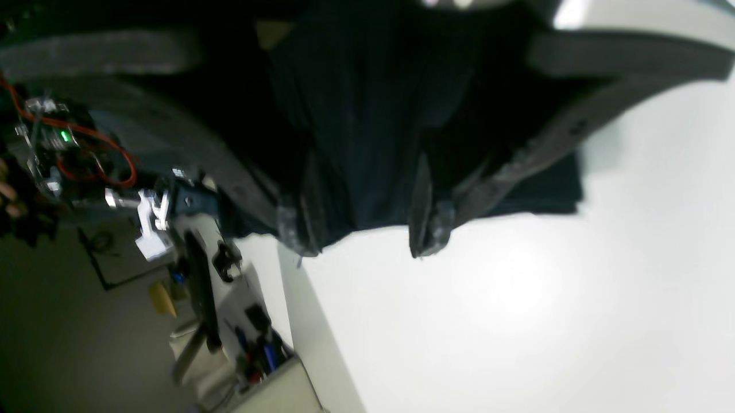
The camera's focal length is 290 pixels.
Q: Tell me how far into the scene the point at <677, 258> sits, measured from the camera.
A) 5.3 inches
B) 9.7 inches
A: A
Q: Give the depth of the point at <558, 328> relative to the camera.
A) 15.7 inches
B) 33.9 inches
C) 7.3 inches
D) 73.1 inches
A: C
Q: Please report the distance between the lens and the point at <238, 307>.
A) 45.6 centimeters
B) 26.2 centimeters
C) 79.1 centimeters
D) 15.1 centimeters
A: C
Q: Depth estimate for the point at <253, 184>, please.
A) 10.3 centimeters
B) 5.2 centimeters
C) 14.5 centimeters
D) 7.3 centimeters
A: D
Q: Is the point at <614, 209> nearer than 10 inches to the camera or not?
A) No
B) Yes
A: B
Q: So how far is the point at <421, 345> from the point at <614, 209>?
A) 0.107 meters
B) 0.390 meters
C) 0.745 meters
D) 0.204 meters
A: D
